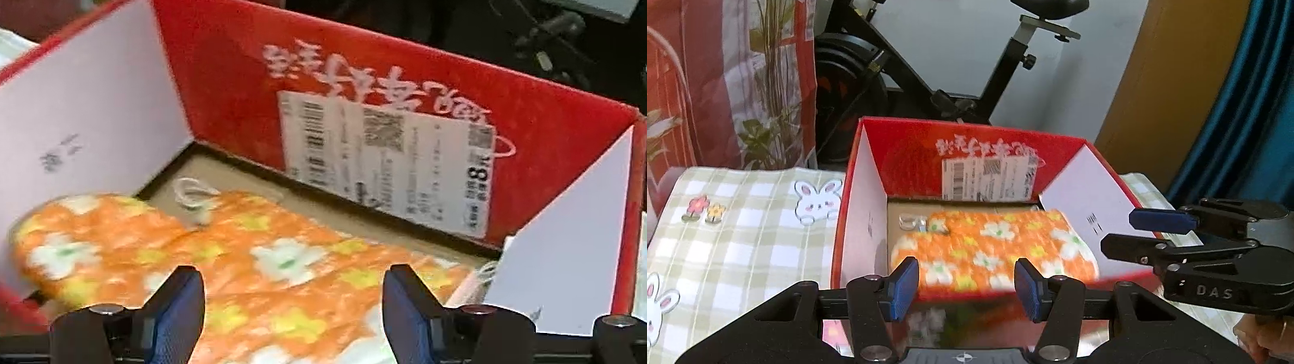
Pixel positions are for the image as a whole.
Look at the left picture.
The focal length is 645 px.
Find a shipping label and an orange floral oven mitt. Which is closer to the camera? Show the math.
Shipping label: pixel (392, 165), depth ≈ 36.9 cm
Orange floral oven mitt: pixel (271, 294), depth ≈ 28.1 cm
Compare the depths: 28.1 < 36.9
Closer: orange floral oven mitt
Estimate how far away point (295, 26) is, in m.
0.357
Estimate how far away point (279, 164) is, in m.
0.412
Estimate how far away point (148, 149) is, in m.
0.405
